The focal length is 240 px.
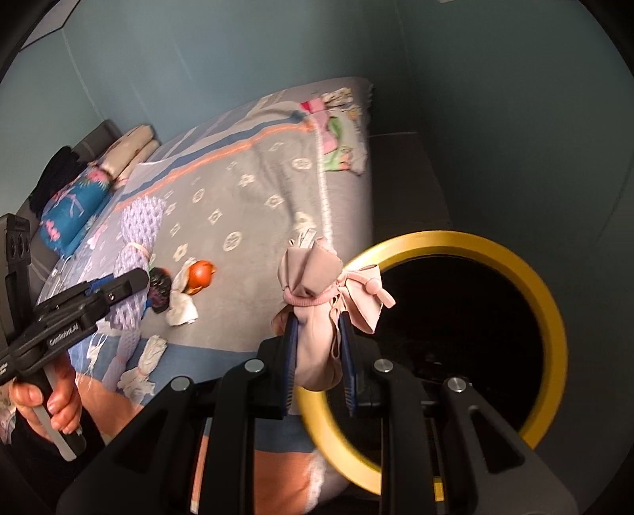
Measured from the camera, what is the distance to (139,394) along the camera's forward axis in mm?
281

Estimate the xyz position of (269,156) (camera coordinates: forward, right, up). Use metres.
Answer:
(0.572, -0.125, 0.255)

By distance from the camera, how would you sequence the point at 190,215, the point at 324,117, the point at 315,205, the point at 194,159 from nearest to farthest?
the point at 315,205, the point at 190,215, the point at 324,117, the point at 194,159

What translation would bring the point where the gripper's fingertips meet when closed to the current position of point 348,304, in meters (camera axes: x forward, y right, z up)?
(0.006, 0.016, 0.010)

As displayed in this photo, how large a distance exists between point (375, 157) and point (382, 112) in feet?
1.205

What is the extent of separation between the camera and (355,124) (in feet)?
2.232

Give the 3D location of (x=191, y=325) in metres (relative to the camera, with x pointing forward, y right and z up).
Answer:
(0.361, -0.215, -0.116)

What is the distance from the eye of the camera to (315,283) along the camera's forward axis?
0.109 metres

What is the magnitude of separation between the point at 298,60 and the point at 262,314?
60.92 inches

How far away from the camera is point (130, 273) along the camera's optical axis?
6.10 inches

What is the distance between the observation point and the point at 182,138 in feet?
4.834

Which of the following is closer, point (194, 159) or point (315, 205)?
point (315, 205)

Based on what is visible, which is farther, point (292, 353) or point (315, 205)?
point (315, 205)

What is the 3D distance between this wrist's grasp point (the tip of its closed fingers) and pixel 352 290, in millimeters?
26

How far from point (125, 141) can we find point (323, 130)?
179.1cm

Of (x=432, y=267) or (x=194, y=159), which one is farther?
(x=194, y=159)

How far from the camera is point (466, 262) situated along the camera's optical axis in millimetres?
244

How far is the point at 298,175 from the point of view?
1.613 feet

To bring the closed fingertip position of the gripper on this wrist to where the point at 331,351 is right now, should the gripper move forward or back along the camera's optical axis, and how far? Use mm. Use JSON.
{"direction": "back", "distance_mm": 21}

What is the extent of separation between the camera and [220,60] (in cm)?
114.0

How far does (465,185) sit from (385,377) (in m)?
0.815

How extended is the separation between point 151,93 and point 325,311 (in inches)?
89.62

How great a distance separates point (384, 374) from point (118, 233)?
102.8 centimetres

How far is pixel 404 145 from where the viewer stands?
4.506 feet

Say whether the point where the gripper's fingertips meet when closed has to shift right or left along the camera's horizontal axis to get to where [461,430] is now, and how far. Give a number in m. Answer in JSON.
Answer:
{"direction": "right", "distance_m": 0.038}

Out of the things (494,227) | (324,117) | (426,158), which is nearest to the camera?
(494,227)

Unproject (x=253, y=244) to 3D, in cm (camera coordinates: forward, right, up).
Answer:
(43.4, -11.9, 2.4)
